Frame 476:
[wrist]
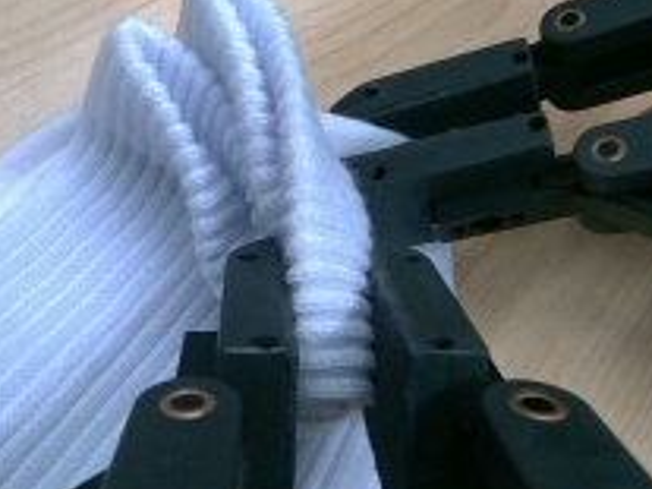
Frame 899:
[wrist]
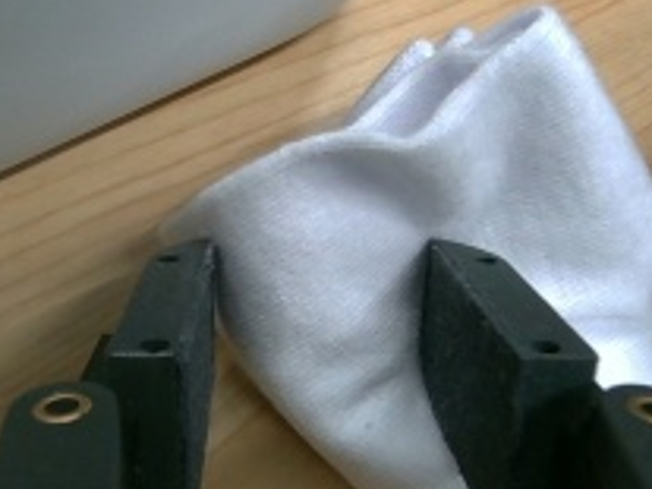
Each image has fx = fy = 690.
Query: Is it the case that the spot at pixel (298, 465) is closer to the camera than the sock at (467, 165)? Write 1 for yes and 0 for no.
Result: 0
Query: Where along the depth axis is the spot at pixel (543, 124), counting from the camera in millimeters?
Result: The spot at pixel (543, 124) sits about 151 millimeters away.
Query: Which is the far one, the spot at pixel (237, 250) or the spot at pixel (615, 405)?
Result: The spot at pixel (237, 250) sits farther back.
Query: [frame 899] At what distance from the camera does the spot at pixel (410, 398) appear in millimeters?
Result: 134 millimeters or so.
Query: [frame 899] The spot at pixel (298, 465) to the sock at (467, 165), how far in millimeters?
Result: Just about 79 millimeters.
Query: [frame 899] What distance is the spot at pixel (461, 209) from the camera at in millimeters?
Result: The depth is 140 millimeters.
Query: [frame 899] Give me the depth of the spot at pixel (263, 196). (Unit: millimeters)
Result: Its depth is about 114 millimeters.
